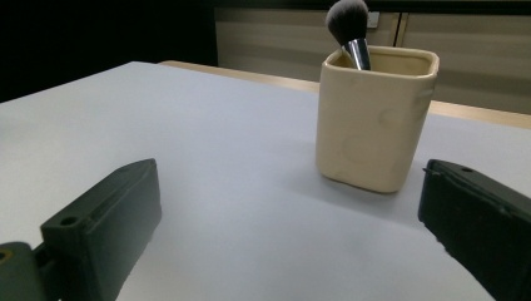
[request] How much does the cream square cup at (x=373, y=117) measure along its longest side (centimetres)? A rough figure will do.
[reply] 13
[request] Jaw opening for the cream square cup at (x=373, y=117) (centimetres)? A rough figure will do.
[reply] 8
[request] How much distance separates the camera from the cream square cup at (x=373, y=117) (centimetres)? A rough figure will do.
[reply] 20
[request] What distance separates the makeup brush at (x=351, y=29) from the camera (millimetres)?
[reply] 231
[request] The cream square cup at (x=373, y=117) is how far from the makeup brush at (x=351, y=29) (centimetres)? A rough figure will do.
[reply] 8
